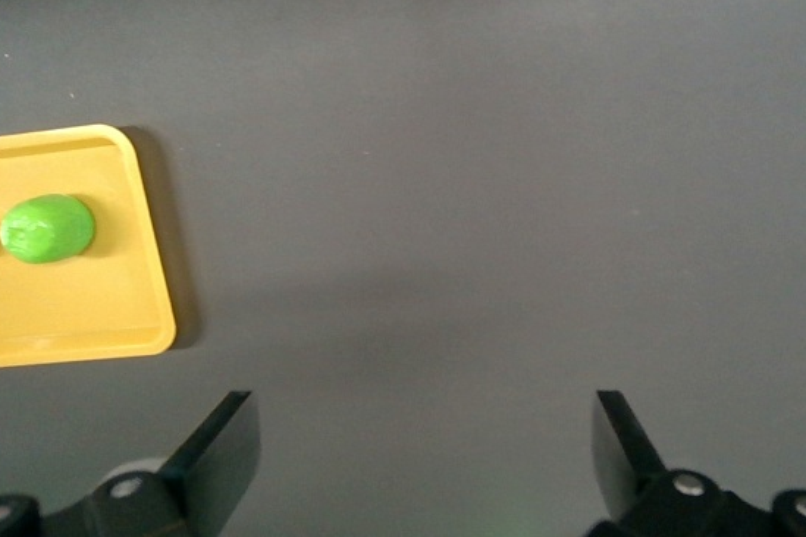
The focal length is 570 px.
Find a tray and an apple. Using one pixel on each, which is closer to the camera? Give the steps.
Tray: pixel (143, 251), depth ≈ 64.7 cm
Apple: pixel (47, 228), depth ≈ 58.1 cm
Comparison: 58.1 < 64.7
Closer: apple
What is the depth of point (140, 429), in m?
0.700
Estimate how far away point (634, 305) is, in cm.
61.7
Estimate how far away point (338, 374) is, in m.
0.662
